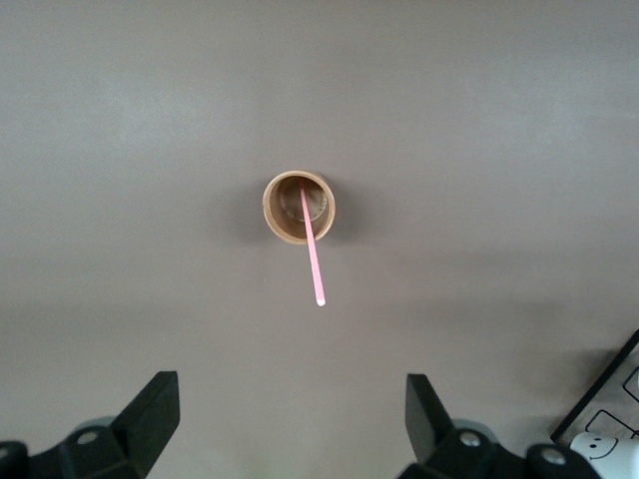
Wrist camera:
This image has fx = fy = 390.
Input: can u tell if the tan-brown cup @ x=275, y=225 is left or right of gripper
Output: left
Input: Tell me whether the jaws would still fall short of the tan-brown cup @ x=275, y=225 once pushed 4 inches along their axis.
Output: yep
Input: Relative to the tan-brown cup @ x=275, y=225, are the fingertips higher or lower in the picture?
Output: lower
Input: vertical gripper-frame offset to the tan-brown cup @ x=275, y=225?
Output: 1.8 inches up
